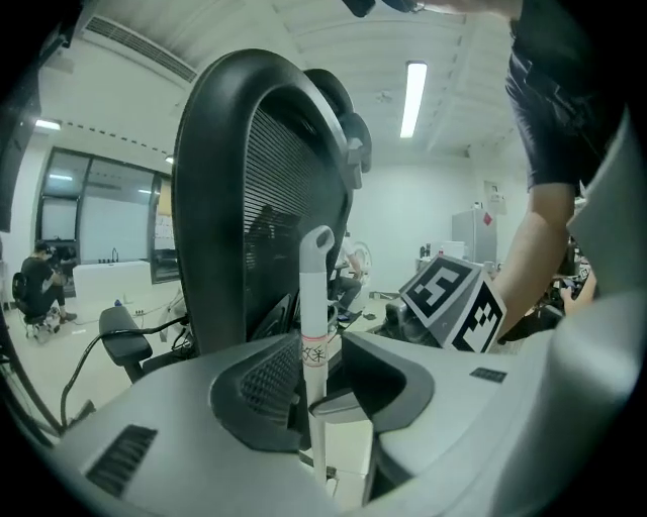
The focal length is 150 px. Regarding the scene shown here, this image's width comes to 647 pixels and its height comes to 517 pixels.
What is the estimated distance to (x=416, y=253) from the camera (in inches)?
93.97

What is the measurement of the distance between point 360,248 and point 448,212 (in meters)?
1.736

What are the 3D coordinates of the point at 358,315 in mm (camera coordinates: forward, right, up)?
(1250, 345, -547)

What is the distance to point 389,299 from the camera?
2524 mm

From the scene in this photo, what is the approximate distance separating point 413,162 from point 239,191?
3294mm

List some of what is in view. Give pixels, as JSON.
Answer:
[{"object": "slim handle", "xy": [314, 292]}]

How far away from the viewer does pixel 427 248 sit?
2295 mm

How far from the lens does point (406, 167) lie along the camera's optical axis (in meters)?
2.352

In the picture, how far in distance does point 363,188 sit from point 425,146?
4.872ft

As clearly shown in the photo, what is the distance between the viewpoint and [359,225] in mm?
2687

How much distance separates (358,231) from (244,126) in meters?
2.745

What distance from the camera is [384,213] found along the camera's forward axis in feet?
8.306

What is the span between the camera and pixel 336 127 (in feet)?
0.586

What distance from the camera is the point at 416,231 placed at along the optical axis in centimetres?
237.1

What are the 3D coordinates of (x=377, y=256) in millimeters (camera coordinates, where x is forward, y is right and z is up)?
(2612, 1048, -71)
